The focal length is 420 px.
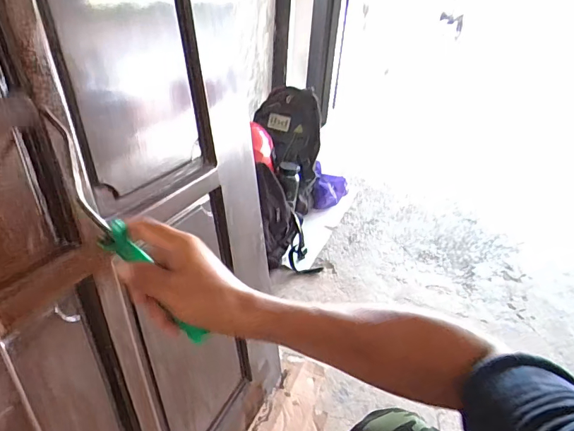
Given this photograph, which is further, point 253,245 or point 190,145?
point 253,245

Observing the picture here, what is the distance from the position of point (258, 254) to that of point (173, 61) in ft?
1.320

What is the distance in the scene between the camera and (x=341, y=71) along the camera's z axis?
109.15 inches

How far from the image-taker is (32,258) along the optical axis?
16.20 inches

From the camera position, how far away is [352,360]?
0.388 meters

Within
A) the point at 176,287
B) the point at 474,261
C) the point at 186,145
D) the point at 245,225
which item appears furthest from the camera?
the point at 474,261

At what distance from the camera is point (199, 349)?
0.698 meters

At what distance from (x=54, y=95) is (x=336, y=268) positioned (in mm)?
1178

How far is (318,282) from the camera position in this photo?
136.9cm

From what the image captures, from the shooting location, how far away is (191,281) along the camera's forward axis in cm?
36.2

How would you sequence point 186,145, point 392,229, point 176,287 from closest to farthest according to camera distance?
1. point 176,287
2. point 186,145
3. point 392,229

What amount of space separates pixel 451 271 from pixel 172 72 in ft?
3.966

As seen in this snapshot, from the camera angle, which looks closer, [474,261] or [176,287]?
[176,287]

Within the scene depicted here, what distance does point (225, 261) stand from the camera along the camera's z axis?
29.62 inches

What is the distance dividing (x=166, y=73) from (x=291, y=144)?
1175mm

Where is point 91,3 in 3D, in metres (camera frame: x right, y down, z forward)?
(-0.212, -0.229, 0.456)

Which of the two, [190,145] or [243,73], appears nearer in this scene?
[190,145]

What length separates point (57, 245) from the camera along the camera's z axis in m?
0.435

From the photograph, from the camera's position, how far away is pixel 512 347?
122.4 centimetres

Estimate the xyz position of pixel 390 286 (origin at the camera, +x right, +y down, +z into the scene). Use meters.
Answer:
(0.336, 0.230, 1.362)

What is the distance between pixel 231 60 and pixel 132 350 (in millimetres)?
1544

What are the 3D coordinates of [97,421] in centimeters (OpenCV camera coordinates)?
(-22.9, 24.9, 50.9)

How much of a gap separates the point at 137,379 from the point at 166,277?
0.266 m
